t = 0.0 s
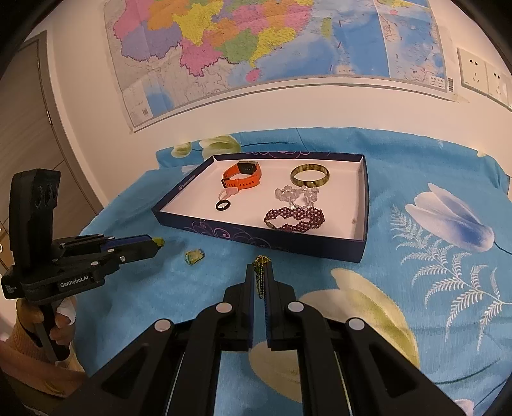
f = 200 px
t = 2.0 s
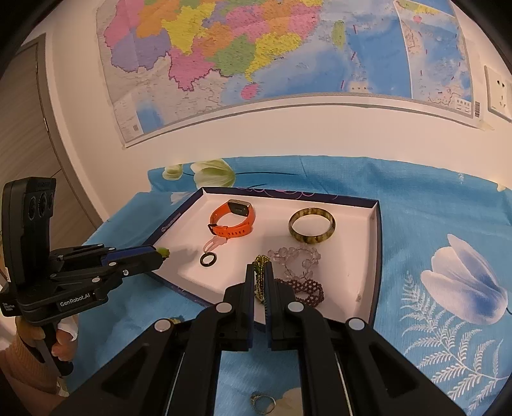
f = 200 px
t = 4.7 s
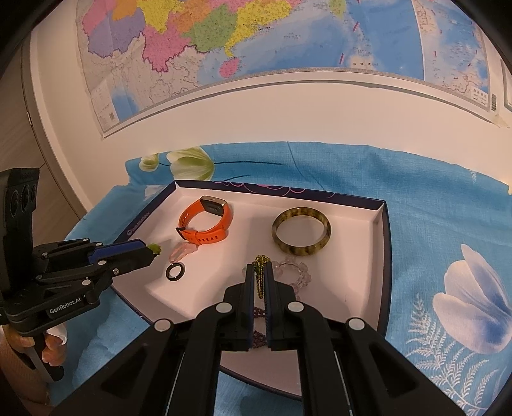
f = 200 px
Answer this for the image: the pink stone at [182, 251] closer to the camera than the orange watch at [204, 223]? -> Yes.
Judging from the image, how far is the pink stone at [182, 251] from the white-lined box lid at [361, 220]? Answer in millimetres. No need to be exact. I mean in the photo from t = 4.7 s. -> 202
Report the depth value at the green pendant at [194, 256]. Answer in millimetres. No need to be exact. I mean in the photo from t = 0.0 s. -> 217
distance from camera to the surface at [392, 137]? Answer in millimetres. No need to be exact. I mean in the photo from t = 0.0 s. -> 291
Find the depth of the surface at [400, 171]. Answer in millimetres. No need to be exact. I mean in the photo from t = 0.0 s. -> 251
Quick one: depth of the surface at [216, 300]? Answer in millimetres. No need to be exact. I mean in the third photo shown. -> 164
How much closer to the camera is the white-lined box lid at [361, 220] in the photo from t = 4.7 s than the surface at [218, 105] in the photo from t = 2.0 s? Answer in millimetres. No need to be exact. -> 139
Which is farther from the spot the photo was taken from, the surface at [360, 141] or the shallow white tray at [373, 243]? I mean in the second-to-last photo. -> surface at [360, 141]
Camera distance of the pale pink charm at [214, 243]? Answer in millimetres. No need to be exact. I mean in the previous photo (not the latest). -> 263
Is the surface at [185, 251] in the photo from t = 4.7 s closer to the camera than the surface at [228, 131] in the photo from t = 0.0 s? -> Yes.
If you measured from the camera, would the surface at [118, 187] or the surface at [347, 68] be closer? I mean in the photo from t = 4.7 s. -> surface at [347, 68]
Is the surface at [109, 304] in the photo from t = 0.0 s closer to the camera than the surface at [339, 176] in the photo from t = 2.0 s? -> Yes.
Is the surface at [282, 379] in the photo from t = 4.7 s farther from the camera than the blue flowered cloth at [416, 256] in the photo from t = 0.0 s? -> No.
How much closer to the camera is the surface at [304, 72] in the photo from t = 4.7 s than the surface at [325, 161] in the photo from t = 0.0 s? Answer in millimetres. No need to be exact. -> 101
